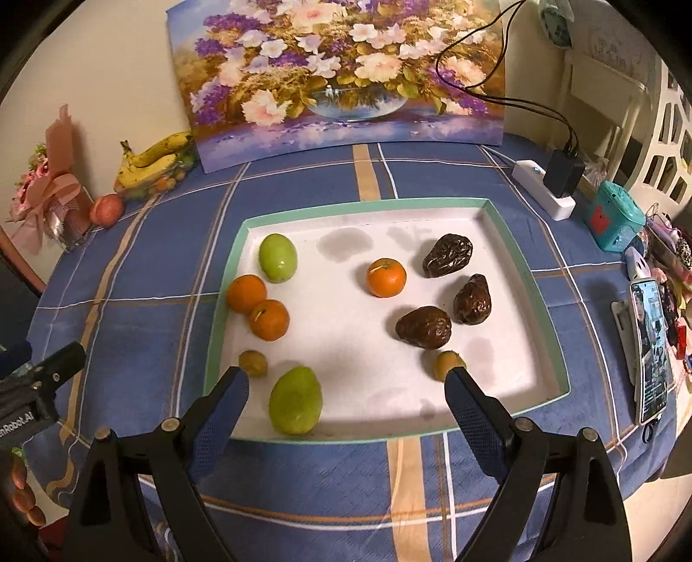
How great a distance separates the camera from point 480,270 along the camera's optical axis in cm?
24.8

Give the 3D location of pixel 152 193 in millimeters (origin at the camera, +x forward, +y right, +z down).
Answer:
(437, -422, -229)

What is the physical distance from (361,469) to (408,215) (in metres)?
0.260

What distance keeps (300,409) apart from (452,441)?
11.8 centimetres

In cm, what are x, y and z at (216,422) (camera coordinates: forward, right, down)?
(7.4, -4.3, 4.2)

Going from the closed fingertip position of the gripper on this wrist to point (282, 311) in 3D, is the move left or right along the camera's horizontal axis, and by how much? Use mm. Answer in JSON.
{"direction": "left", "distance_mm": 54}

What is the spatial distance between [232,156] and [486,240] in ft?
1.469

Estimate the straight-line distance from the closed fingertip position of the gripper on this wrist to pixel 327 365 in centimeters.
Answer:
8.9

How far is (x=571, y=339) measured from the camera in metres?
0.195

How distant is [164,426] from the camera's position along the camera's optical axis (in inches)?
2.48

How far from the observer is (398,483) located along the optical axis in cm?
15.8

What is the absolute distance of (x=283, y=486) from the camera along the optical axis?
0.161 m

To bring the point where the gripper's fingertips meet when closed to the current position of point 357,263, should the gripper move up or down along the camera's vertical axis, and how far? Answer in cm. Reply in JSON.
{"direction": "up", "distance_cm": 7.0}

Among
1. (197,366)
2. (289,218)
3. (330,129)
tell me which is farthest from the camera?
(330,129)

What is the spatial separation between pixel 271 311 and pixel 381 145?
36.0cm

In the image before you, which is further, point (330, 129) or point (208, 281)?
point (330, 129)

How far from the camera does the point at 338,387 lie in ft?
0.667

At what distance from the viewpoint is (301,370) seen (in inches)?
7.39

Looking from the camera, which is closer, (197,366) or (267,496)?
(267,496)

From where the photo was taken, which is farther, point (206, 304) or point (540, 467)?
point (206, 304)

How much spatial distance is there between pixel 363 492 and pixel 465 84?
57.2cm

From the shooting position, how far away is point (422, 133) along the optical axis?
393mm

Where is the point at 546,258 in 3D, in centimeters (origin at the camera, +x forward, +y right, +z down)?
(24.8, 24.2, -4.6)

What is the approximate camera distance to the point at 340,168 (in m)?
0.366

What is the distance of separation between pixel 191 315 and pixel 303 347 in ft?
0.457

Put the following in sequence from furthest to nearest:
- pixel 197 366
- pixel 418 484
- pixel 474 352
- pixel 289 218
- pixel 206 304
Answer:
pixel 289 218 > pixel 206 304 > pixel 197 366 > pixel 474 352 > pixel 418 484

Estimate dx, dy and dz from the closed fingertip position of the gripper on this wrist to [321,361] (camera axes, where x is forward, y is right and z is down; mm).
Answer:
(87, -20, 17)
